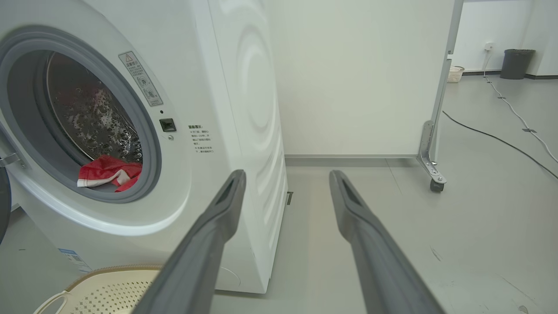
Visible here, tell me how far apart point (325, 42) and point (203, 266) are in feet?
2.858

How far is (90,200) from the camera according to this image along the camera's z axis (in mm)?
467

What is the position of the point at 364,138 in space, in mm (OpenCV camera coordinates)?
(376, -154, 915)

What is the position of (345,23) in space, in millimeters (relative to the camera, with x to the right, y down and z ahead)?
(233, -509, 712)

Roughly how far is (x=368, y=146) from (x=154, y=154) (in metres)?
0.833

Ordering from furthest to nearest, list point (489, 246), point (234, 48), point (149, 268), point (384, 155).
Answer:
1. point (384, 155)
2. point (489, 246)
3. point (149, 268)
4. point (234, 48)

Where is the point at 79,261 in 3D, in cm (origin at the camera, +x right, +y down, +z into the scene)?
(-55.5, 24.6, 59.1)

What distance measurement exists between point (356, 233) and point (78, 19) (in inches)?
16.51

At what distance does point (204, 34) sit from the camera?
26.8 centimetres

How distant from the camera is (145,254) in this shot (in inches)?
19.74

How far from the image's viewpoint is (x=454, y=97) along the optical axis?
1.854m

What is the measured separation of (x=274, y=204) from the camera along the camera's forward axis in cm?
63.5

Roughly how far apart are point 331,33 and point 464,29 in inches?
108.67

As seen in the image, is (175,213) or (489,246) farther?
(489,246)

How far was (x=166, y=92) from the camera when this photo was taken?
294 millimetres

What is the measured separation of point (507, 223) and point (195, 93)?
935 millimetres

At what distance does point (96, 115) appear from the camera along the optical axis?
515 millimetres

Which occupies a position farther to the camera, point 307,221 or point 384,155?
point 384,155

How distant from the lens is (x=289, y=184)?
96.9 cm

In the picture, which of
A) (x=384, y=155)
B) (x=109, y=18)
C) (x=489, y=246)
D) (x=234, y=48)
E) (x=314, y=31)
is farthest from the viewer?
(x=384, y=155)

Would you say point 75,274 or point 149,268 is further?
point 75,274

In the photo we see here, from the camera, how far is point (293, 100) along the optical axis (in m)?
0.885

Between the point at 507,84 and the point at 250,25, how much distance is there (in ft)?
9.648
